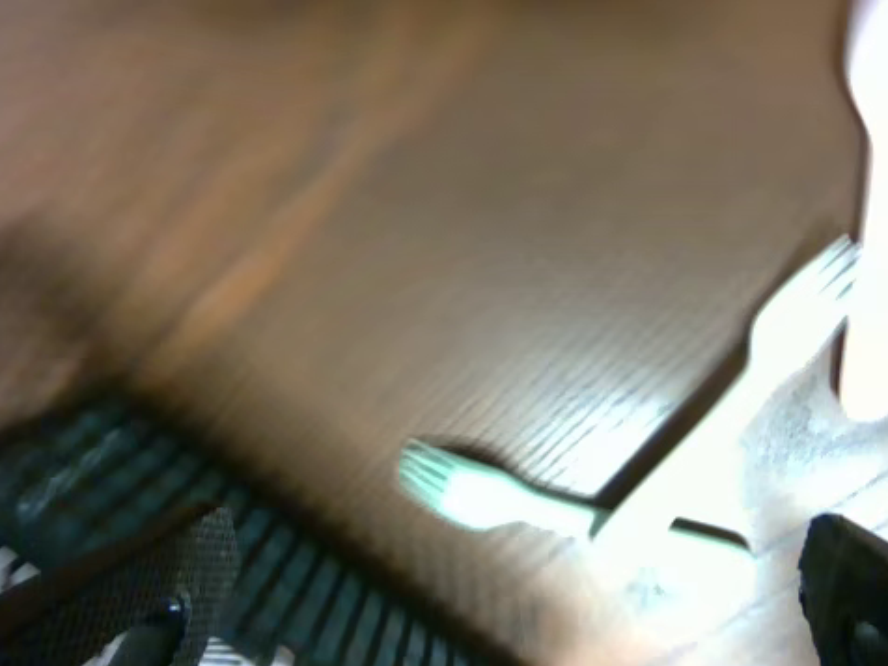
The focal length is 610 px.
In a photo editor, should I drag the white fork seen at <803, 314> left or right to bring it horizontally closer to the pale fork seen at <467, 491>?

left

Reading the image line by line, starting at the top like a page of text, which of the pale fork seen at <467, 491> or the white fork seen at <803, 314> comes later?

the pale fork

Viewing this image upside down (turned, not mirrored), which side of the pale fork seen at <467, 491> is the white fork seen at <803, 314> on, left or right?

left

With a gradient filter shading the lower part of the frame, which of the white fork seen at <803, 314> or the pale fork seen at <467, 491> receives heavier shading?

the pale fork

